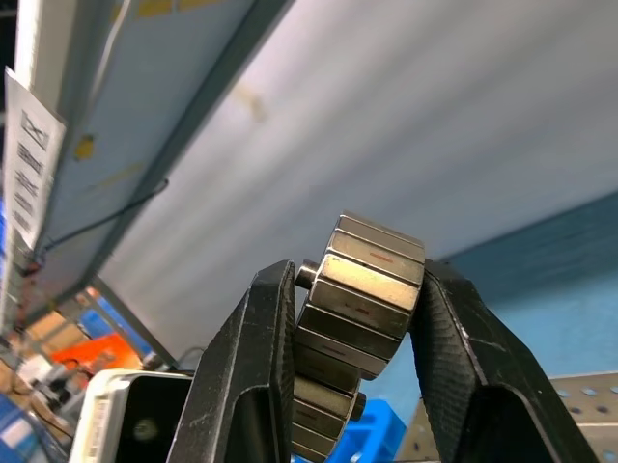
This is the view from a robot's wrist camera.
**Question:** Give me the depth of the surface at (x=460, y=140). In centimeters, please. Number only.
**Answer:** 48.1

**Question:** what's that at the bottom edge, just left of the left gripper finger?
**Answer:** It's a device-like object with a pale rounded casing and a dark front.

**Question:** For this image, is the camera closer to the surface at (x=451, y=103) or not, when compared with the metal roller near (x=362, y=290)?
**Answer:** No

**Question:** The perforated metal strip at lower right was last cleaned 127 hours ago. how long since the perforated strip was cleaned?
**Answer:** 127 hours

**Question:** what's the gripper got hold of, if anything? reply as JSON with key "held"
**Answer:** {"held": "shiny segmented metal part"}

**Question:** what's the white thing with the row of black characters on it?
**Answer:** It's a printed sign or label.

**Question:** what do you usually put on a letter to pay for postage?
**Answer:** a stamp

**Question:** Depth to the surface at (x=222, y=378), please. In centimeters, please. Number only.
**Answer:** 6.2

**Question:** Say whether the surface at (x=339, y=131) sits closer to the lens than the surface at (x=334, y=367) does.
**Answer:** No

